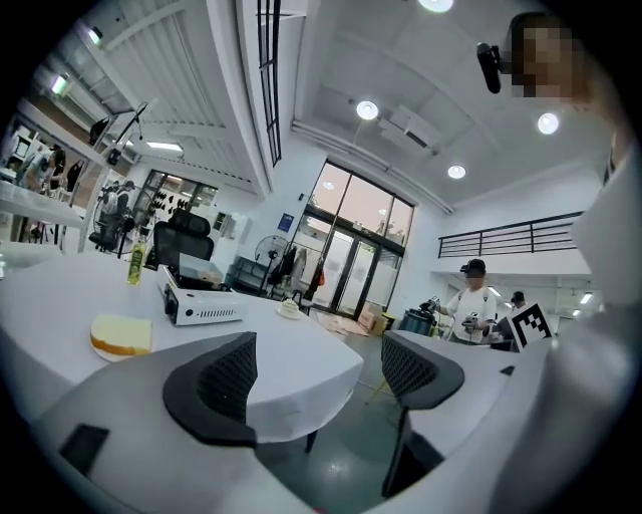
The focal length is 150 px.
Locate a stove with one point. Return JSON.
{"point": [201, 306]}
